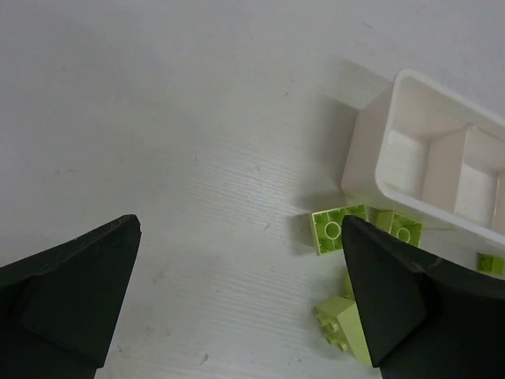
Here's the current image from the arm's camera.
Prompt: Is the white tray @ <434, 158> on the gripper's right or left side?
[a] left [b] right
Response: [b] right

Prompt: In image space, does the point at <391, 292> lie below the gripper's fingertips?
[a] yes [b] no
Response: [a] yes

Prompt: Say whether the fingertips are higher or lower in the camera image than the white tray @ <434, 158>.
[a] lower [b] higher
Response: [a] lower

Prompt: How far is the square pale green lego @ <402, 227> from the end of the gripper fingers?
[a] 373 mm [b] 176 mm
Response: [b] 176 mm

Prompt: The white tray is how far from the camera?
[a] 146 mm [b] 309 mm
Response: [b] 309 mm

